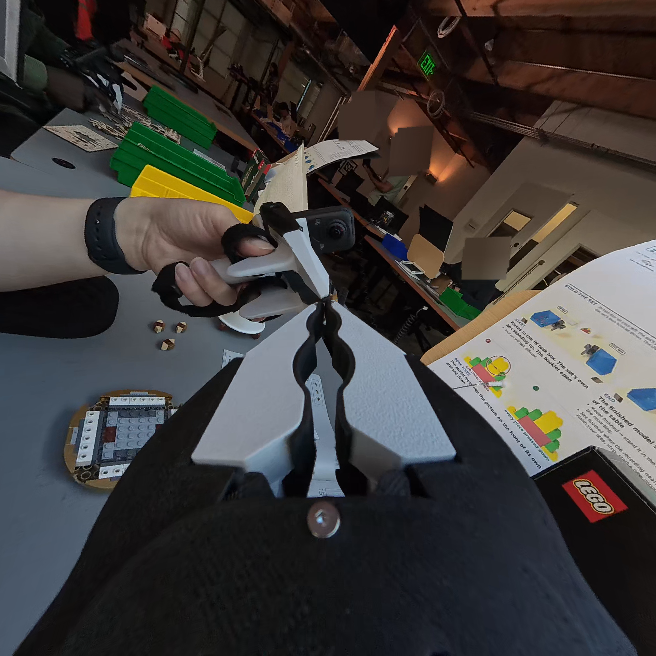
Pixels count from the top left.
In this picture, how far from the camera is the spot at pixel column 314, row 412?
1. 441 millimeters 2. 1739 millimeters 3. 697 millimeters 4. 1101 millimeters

1

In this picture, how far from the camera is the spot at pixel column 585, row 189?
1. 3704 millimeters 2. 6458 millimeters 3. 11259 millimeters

1

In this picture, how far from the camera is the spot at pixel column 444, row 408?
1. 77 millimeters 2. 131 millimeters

1

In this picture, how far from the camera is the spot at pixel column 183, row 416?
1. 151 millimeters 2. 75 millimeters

2

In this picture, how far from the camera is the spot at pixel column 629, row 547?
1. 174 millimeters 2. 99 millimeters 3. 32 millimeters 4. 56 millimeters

1

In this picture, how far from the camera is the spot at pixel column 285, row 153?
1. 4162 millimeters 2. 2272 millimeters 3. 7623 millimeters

1

